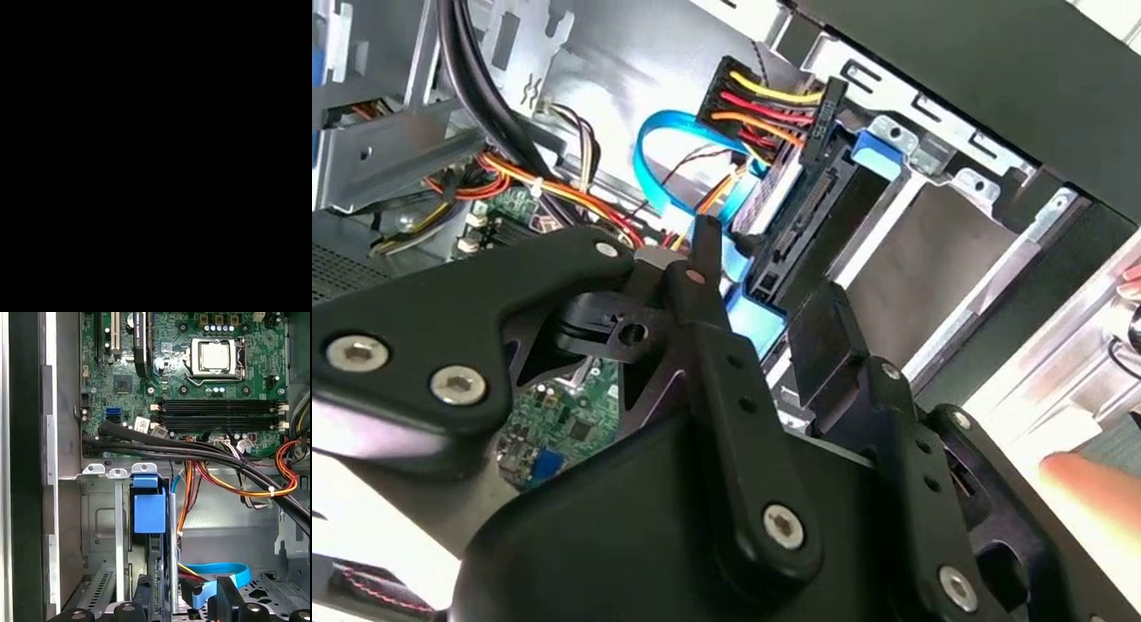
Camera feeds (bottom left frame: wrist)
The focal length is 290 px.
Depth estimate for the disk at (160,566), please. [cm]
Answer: 19.8 cm.
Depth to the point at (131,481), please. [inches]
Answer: 7.9 in.
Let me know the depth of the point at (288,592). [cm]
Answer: 28.4 cm.
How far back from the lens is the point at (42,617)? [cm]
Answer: 17.5 cm.
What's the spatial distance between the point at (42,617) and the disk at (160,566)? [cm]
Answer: 8.1 cm.
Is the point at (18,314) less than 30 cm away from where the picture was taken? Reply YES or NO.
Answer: YES.
